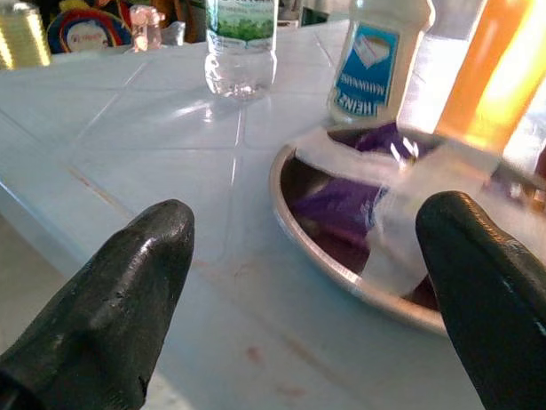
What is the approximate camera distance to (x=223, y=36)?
0.961ft

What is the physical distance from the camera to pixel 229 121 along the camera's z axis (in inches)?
11.52

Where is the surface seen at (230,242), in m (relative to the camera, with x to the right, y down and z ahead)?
(-0.021, 0.018, 0.179)

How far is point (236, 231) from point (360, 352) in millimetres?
84

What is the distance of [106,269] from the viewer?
0.066 meters

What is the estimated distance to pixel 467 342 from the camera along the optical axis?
0.076 m

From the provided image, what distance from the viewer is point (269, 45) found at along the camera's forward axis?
31.7 centimetres

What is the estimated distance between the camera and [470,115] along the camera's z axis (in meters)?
0.247

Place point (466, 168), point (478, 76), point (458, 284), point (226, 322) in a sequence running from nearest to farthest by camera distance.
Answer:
point (458, 284) < point (226, 322) < point (466, 168) < point (478, 76)

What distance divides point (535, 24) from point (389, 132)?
0.105m

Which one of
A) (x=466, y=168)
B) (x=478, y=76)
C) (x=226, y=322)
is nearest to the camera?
(x=226, y=322)

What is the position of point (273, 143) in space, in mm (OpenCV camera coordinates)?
(0, -45, 265)

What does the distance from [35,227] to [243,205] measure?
4.11 inches

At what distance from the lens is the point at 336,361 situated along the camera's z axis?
0.433 ft

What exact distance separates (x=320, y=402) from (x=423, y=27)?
0.231m

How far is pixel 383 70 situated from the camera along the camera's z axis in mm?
253

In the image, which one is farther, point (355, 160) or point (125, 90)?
point (125, 90)

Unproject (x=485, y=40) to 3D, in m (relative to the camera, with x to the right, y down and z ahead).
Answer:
(0.136, -0.105, 0.228)

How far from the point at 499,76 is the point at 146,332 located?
0.256m

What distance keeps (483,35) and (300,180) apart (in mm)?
158

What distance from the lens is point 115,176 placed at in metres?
0.217

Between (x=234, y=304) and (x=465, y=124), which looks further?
(x=465, y=124)

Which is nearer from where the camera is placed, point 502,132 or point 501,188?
point 501,188
